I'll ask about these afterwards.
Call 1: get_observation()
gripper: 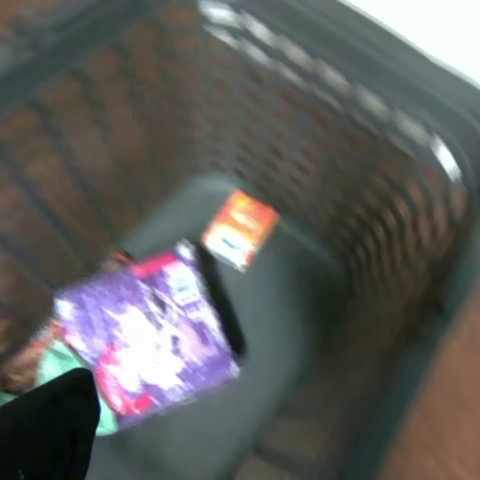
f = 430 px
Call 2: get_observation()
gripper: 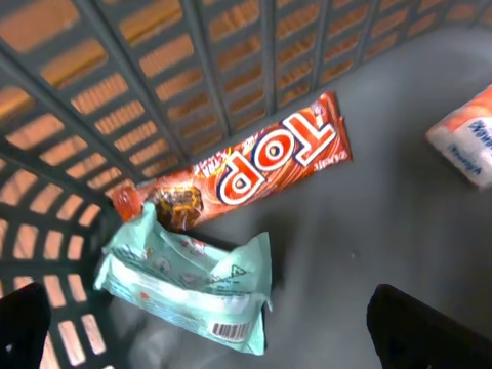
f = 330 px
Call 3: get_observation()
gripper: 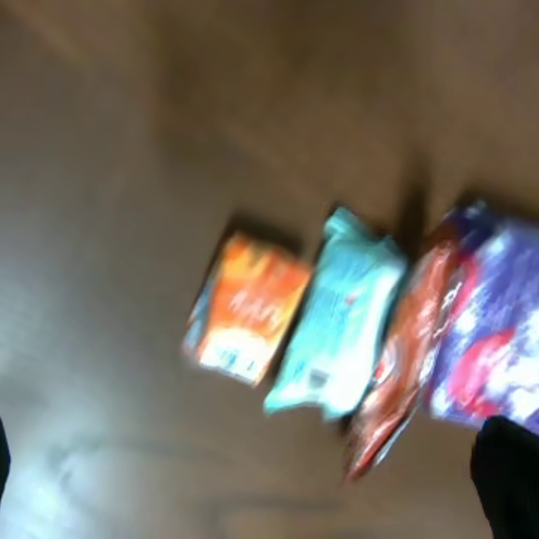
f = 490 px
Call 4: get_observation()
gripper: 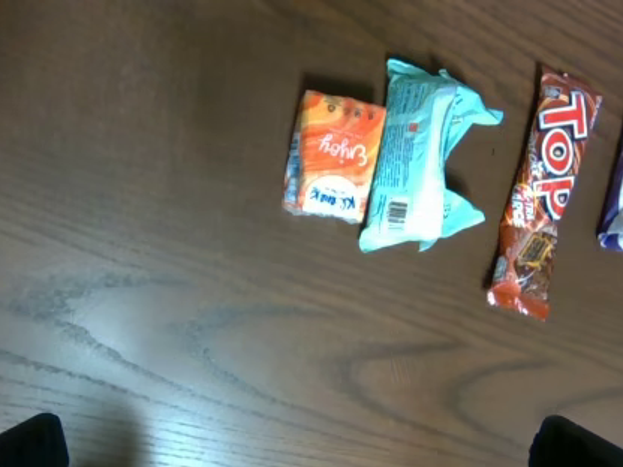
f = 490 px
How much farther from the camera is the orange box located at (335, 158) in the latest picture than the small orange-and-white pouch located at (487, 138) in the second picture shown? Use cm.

8.0

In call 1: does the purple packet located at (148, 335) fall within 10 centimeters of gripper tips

no

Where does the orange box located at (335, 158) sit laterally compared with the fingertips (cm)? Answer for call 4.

right by 2.4

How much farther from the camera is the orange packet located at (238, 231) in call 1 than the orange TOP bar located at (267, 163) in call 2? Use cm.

24.1

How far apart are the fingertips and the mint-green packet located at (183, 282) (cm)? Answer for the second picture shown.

11.2

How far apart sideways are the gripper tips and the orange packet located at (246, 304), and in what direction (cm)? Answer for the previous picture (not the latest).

right by 0.4

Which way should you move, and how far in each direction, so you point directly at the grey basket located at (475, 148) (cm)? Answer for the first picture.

right by 11.4, up by 0.1

